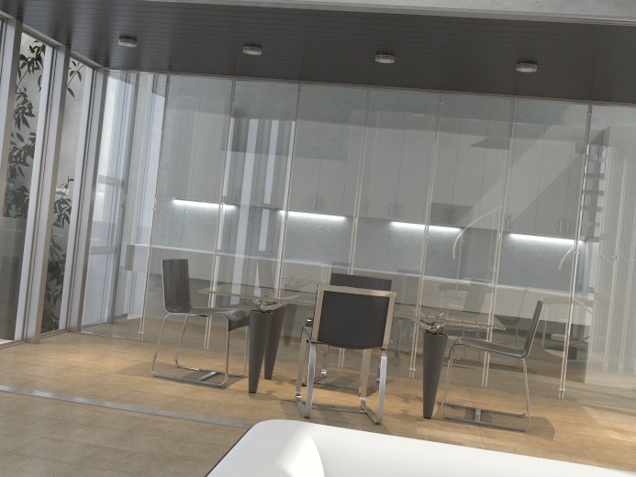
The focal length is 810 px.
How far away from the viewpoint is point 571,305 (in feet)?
24.6

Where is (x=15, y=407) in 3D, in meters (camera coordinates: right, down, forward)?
(-1.86, 1.04, 4.93)

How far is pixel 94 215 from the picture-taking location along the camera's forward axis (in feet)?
26.7

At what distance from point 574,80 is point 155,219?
159 inches

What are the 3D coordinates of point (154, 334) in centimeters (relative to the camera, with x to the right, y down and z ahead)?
(-162, 95, 800)

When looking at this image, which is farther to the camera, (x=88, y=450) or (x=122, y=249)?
(x=122, y=249)

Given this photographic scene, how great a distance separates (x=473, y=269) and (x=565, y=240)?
0.85m

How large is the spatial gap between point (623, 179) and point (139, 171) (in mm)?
4548

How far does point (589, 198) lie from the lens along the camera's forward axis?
295 inches

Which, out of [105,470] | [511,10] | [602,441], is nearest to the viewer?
[105,470]

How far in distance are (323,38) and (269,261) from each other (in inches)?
102

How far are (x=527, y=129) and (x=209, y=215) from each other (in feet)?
10.2

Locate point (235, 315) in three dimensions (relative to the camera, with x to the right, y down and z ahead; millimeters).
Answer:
(-668, 618, 6558)

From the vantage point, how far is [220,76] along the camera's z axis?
312 inches

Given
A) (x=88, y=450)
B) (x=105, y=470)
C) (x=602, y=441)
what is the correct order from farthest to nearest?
(x=602, y=441)
(x=88, y=450)
(x=105, y=470)

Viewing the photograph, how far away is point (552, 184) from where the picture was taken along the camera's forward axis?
755 cm

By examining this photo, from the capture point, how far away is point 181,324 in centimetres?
799

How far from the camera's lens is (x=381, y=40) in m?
5.91

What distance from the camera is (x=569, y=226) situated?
7.51m

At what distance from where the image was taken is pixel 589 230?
7493mm

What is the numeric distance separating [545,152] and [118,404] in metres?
4.48

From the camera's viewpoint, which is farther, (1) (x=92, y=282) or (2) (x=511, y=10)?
(1) (x=92, y=282)

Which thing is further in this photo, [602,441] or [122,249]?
[122,249]
